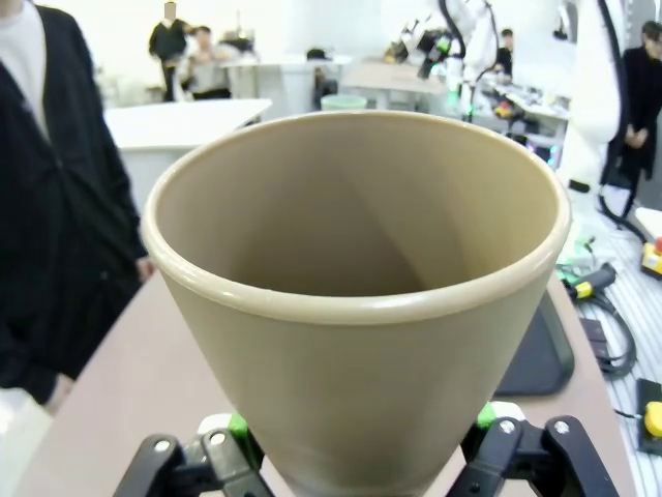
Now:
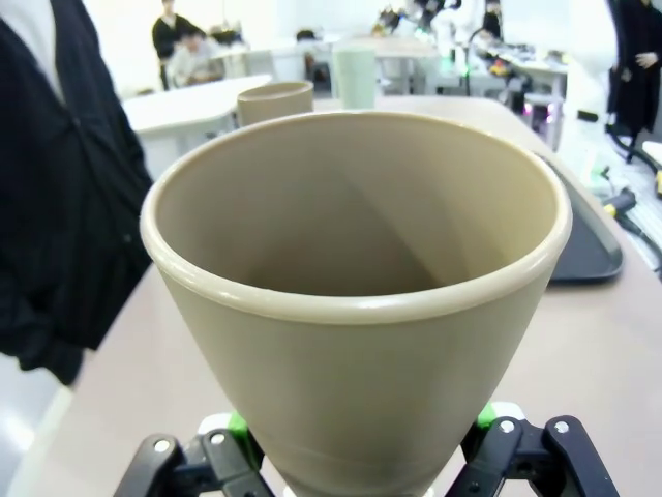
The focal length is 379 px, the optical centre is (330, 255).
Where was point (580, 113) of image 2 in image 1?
[572, 182]
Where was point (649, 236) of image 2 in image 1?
[622, 316]
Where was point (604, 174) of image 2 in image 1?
[588, 245]
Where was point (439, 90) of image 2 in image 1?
hidden
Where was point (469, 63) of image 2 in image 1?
[473, 102]
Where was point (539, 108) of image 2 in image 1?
[541, 149]
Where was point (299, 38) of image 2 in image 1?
[309, 57]
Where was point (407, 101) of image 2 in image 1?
hidden
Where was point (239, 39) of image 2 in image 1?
[250, 50]
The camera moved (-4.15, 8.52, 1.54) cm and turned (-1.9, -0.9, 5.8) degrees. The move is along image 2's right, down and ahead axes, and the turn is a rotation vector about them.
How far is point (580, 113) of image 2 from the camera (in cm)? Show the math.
Match in image 1: (572, 182)
Lens distortion: too large to triangulate
Depth ≈ 69.9 cm
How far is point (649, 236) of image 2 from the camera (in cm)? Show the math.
Match in image 1: (622, 316)
Lens distortion: too large to triangulate
Depth ≈ 60.2 cm
